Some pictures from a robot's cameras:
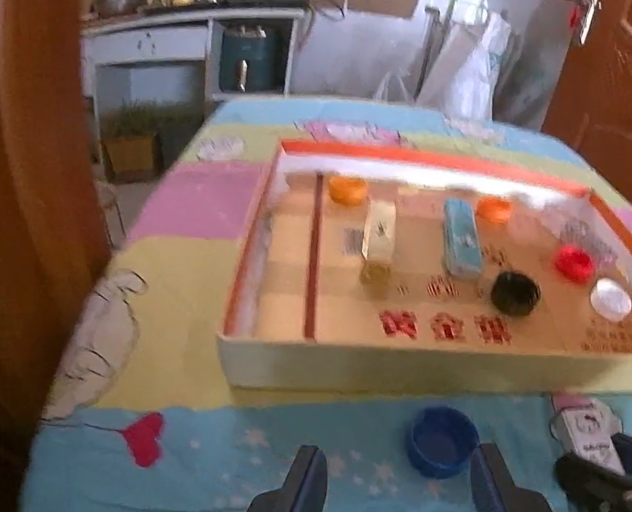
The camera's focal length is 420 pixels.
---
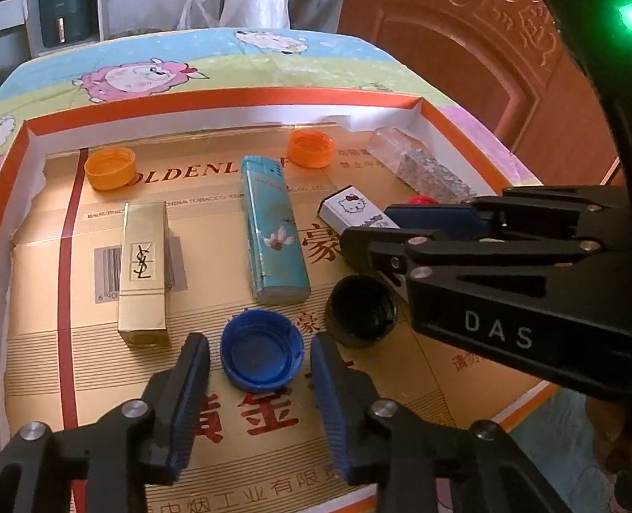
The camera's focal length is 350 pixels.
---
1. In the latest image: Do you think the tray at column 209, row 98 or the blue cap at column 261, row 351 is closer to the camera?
the blue cap
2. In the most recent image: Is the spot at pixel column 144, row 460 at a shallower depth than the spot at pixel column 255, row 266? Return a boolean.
true
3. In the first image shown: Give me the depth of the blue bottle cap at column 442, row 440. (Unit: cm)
15.8 cm
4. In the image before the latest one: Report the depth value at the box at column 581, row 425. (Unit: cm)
15.8 cm
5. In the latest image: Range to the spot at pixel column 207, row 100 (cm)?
19.9 cm
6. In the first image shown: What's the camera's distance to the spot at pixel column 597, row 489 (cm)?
11.6 cm
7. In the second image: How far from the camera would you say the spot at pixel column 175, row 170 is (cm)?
18.6 cm
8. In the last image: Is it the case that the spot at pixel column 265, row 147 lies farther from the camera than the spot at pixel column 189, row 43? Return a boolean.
false
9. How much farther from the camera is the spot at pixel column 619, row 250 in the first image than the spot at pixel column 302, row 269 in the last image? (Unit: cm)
15.1 cm
